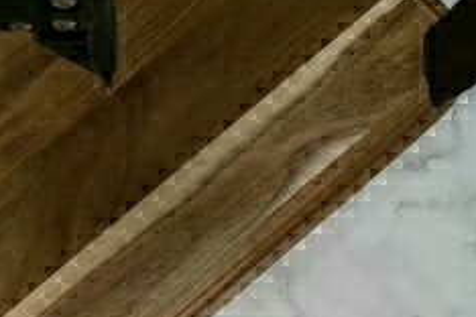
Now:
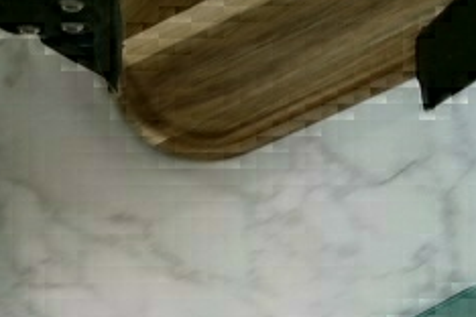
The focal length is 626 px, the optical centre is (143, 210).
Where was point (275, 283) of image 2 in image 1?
out of view
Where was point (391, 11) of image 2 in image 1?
[212, 241]
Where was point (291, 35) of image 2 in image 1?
[138, 279]
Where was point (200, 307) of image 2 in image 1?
out of view
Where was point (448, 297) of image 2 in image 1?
out of view
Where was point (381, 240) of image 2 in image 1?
out of view
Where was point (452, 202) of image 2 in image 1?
out of view
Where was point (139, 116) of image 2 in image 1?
out of view
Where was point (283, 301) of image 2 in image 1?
out of view
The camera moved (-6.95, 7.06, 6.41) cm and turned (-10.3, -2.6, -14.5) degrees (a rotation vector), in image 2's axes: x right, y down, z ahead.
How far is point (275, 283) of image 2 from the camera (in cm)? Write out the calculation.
In image 1: out of view, so can't triangulate
Depth by eye: about 36.9 cm
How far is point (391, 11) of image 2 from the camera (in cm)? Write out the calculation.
In image 1: (212, 241)
Lens distortion: small
With the camera's turn undone = (212, 241) rotated by (10.3, 2.6, 14.5) degrees = (245, 149)
Shift in x = 245 - 391 = -146 px
Pixels from centre = 245 - 143 = 102 px
Depth = (focal length * move right - pixels from centre * move ahead) / shift = (626 * (-6.95) - 102 * 6.41) / (-146) = (-4350.7 - 653.82) / (-146) = -5004.52 / (-146) = 34.3 cm
